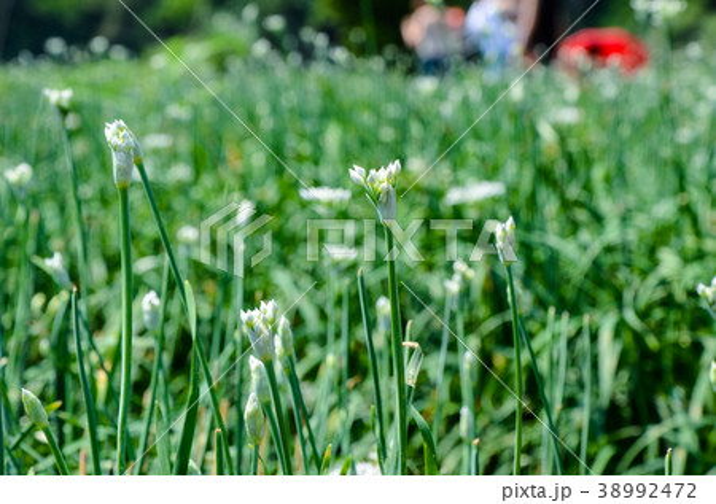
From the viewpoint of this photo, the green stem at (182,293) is 22.6 inches away.
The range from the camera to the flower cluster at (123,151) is 21.0 inches.
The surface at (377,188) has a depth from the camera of 20.3 inches.
